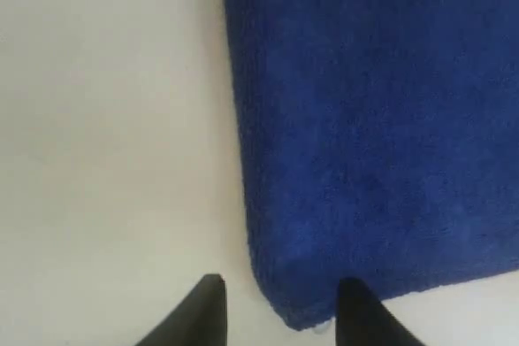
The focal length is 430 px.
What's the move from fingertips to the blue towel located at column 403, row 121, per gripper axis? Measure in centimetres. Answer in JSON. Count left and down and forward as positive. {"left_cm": -4.5, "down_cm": -4.1, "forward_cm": 5.5}
